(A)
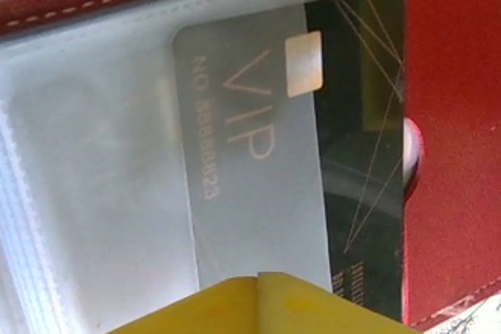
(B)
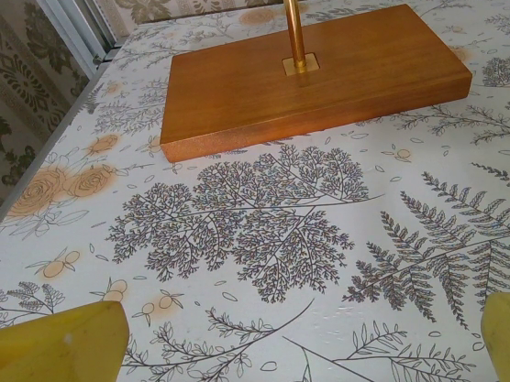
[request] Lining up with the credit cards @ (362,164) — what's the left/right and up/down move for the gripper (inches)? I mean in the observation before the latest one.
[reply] 0.8 to the right, 0.2 up
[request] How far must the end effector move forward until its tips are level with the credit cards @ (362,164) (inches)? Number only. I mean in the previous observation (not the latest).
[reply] 1.3
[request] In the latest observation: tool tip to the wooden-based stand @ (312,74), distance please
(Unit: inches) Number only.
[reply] 8.0
